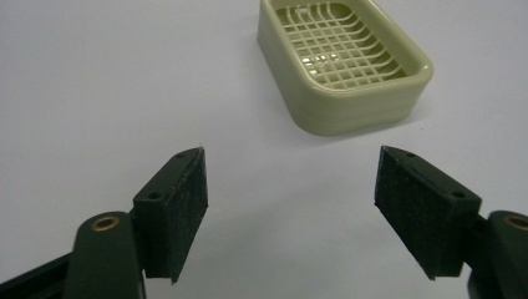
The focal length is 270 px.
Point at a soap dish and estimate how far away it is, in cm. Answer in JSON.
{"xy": [344, 61], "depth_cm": 18.4}
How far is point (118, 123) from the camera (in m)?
0.170
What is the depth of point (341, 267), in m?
0.126
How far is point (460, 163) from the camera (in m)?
0.161
